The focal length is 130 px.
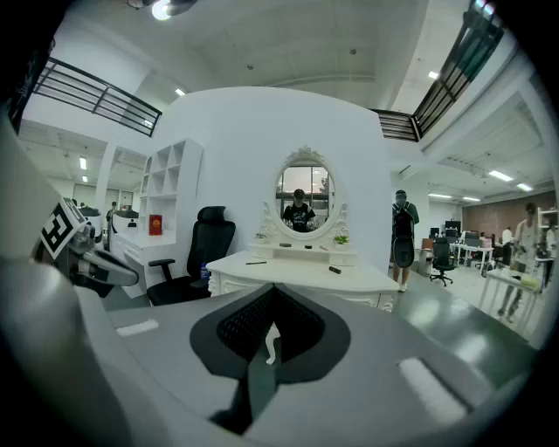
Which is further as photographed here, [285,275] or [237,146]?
[237,146]

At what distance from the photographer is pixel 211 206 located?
47.62 inches

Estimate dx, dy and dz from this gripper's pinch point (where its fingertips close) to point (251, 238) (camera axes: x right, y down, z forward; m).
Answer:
(-0.220, 0.113, 1.043)

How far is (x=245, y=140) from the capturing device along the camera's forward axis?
3.986 ft

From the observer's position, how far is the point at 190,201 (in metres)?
1.322

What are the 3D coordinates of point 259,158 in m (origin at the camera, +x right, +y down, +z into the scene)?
(-0.164, -0.573, 1.155)

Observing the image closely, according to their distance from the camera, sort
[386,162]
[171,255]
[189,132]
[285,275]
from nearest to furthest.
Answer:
[285,275]
[386,162]
[171,255]
[189,132]

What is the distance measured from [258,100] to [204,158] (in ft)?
3.031

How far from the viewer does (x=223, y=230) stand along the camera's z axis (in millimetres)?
1125

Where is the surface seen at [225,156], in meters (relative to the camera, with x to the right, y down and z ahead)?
(-0.555, -0.681, 1.285)

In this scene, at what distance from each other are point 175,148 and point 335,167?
1.789m

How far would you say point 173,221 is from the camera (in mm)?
1382

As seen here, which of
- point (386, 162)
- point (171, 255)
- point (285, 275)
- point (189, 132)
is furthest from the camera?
point (189, 132)

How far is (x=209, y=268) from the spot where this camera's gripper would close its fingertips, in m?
0.699

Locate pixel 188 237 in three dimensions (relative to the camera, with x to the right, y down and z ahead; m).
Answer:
(-0.987, 0.198, 1.292)

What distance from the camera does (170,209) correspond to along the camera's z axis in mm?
1384

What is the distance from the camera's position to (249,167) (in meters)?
1.188

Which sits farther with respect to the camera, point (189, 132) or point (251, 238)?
point (189, 132)

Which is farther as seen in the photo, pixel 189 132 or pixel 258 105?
pixel 189 132

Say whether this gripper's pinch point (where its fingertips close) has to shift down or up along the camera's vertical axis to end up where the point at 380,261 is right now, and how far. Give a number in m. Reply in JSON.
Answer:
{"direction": "down", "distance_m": 0.252}

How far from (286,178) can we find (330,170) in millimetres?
350

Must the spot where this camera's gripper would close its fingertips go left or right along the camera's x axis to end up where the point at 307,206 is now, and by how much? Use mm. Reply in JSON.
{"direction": "right", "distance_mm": 243}

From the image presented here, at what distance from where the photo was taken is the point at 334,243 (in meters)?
0.879

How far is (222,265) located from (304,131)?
1220 millimetres

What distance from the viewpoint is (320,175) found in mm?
972

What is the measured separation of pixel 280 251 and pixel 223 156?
1.166 m

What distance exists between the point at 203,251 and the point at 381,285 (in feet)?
4.296
